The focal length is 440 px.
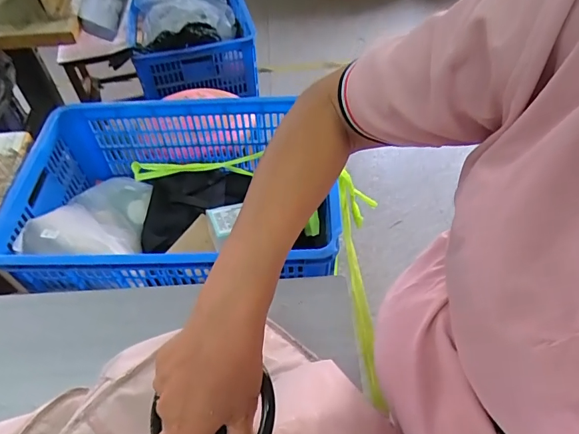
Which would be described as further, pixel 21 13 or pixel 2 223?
pixel 21 13

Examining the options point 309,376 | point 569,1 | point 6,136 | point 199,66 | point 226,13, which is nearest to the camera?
point 569,1

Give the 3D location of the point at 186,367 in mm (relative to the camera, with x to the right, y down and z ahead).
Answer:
(-69, 101, 290)

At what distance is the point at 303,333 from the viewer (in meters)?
0.628

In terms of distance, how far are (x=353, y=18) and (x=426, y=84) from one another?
7.959 feet

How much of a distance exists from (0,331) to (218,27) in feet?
3.832

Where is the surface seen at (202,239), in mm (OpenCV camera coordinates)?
(-183, 47, 913)

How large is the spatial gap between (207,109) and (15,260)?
465 millimetres

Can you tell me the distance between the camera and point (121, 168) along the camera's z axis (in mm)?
1045

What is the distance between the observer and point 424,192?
1.662m

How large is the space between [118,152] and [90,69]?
0.859 meters

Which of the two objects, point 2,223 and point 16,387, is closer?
point 16,387

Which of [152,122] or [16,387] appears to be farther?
[152,122]

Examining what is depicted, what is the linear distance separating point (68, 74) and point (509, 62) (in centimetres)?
165.2

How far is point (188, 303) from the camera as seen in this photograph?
660 mm

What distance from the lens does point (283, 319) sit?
0.636 metres

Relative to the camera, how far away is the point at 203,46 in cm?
131.8

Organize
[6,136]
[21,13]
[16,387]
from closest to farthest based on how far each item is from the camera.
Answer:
1. [16,387]
2. [6,136]
3. [21,13]

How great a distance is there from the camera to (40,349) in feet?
1.959

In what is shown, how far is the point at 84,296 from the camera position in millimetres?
635

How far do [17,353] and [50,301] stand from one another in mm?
78

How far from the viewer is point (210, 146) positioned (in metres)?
1.011

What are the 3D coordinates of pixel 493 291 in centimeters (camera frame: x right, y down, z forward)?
(12.5, 4.6, 26.9)
